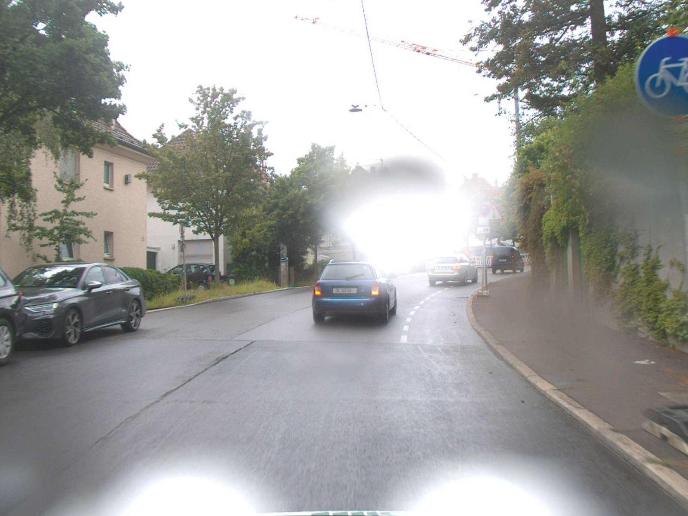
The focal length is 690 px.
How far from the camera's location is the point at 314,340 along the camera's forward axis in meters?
12.4

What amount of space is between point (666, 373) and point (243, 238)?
31.9 metres

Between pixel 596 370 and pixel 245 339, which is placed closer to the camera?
pixel 596 370

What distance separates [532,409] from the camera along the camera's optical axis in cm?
694

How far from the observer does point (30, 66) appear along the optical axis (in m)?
11.5

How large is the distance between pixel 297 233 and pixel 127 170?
15.4 m

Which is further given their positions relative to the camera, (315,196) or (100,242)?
(315,196)

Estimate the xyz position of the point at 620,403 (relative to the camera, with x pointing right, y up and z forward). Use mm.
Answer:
(2667, -1336, 6769)

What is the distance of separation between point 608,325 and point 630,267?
5.66 ft

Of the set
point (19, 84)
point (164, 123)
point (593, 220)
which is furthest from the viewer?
point (164, 123)

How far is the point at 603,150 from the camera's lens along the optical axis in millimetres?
12176

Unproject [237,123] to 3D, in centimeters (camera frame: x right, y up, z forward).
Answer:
(-436, 527, 2833)

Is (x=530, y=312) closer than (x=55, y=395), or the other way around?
(x=55, y=395)

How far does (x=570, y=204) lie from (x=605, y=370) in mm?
5922

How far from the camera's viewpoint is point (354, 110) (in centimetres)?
2839

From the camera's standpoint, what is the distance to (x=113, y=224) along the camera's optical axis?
30480 millimetres

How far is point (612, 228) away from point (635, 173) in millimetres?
1855

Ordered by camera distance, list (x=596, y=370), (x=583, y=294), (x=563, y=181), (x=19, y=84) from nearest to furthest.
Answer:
1. (x=596, y=370)
2. (x=19, y=84)
3. (x=563, y=181)
4. (x=583, y=294)

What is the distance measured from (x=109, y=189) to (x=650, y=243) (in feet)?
80.0

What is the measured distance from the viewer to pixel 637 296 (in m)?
11.8

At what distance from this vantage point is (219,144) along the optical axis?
2749 centimetres

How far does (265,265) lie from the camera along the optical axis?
41946 millimetres

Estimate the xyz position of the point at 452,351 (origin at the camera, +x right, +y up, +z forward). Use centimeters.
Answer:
(174, -143, 1115)
